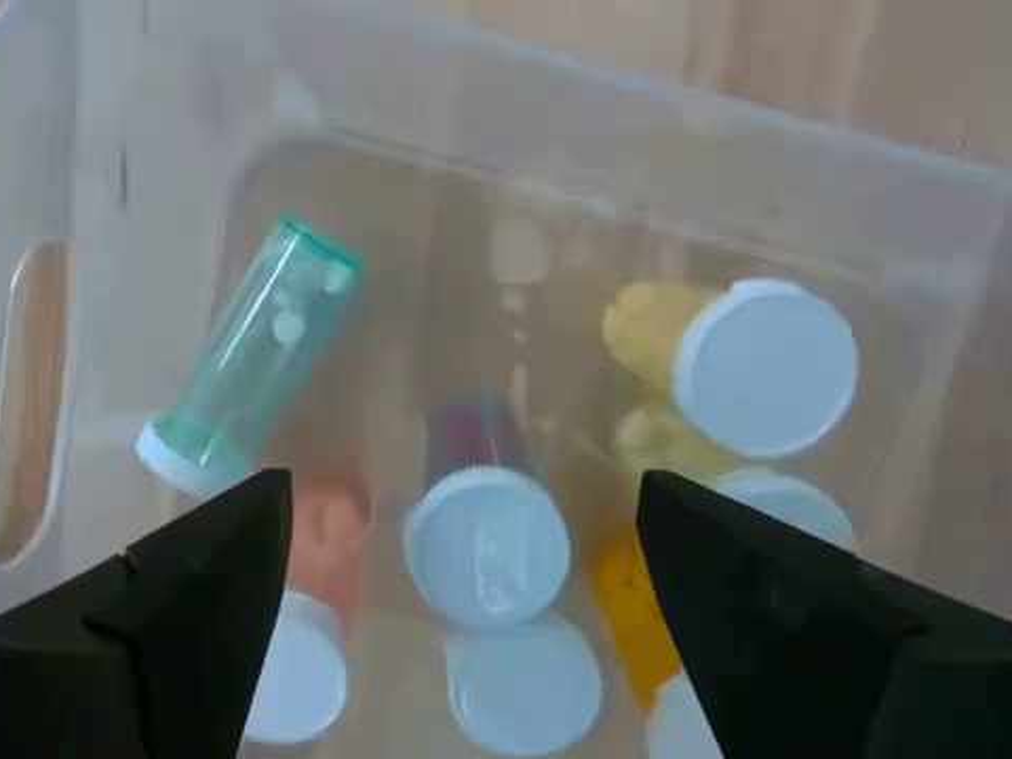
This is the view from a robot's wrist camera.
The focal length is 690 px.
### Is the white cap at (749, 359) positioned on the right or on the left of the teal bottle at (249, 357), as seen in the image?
right

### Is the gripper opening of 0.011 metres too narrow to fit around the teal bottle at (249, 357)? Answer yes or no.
yes

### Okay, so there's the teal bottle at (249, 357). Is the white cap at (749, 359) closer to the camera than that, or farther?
closer

